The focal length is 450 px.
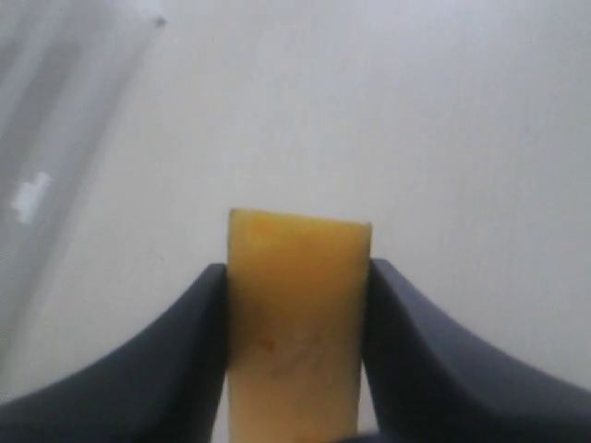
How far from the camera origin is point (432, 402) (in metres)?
0.060

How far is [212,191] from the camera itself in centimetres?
28.7

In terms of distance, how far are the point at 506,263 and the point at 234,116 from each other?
0.625 feet

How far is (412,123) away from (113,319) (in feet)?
0.689

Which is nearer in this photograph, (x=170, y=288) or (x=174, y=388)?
(x=174, y=388)

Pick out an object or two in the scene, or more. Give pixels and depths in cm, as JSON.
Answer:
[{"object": "yellow sponge", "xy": [297, 313], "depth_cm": 10.4}]

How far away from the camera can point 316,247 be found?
10.4cm

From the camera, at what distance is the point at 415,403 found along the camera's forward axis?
0.215 feet

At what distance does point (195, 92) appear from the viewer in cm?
33.0

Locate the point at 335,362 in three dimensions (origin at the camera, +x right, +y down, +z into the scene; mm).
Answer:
(10, 38, 107)

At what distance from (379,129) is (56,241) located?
21.6 centimetres

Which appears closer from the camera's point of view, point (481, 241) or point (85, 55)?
point (481, 241)

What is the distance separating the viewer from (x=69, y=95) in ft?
1.079

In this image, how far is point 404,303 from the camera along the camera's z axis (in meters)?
0.094

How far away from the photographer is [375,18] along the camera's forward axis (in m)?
0.325

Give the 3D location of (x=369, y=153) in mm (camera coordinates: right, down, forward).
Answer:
(46, -29, 274)
